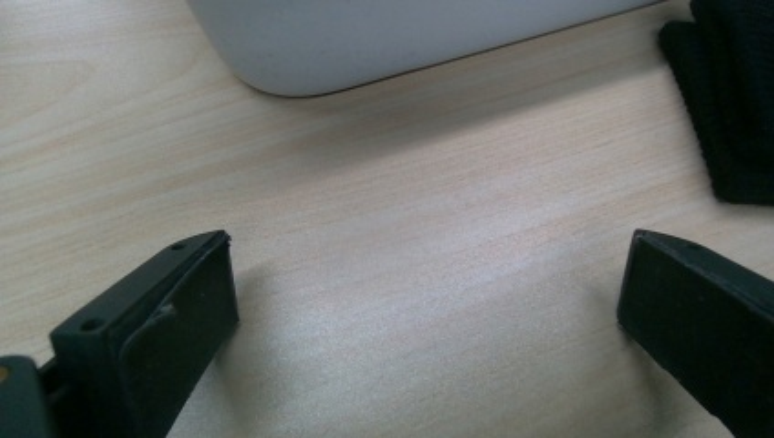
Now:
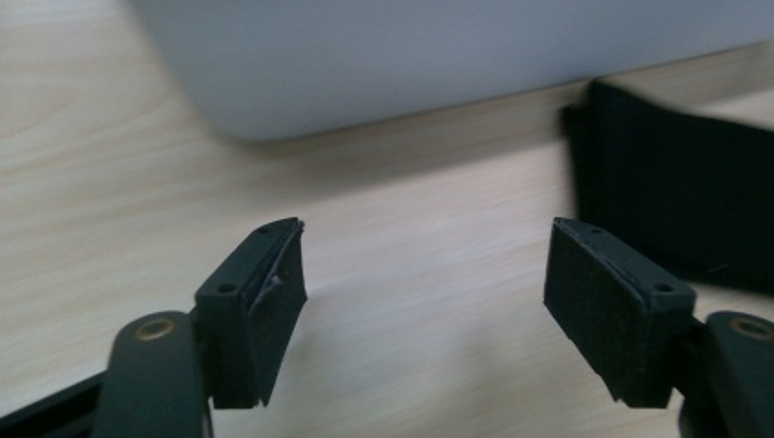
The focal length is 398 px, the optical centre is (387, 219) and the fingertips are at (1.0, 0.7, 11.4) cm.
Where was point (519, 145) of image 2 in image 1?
[616, 74]
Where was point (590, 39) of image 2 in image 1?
out of view
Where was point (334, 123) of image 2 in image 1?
[396, 64]
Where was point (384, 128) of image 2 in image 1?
[451, 70]
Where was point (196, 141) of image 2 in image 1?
[234, 102]
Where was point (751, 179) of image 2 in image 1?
out of view
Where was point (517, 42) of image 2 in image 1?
out of view
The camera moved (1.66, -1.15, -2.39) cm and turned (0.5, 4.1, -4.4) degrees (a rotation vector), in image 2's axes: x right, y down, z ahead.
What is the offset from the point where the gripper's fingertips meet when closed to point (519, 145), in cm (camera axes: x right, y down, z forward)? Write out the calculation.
Match in image 1: (616, 74)
Lens distortion: small
Corrected for the turn = (616, 74) rotated by (-0.5, -4.1, 4.4) degrees = (589, 100)
Disparity in x = 589 - 519 = 70 px
Pixels from centre = 589 - 387 = 202 px
Depth = (focal length · move right - pixels from centre · move ahead) / disparity = (398 · 1.66 - 202 · (-2.39)) / 70 = (660.68 - (-482.78)) / 70 = 1143.46 / 70 = 16.3 cm
Right of the camera = (x - centre x) · depth / focal length = (519 - 387) · 16.3 / 398 = 5.4 cm
Down from the camera = (y - centre y) · depth / focal length = (145 - 219) · 16.3 / 398 = -3.0 cm
From the fingertips = (right, down, depth) - fingertips = (5.4, -3.0, 16.3) - (1.0, 0.7, 11.4) = (4.4, -3.7, 4.9) cm
Is that point where the fingertips would close? no
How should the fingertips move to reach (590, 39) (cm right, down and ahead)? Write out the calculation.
Match in image 1: out of view, so can't triangulate
Estimated depth ≈ 15.1 cm
Right of the camera = (x - centre x) · depth / focal length = (590 - 387) · 15.1 / 398 = 7.7 cm
Down from the camera = (y - centre y) · depth / focal length = (39 - 219) · 15.1 / 398 = -6.8 cm
From the fingertips = (right, down, depth) - fingertips = (7.7, -6.8, 15.1) - (1.0, 0.7, 11.4) = (6.7, -7.5, 3.7) cm
Is that point where the fingertips would close? no
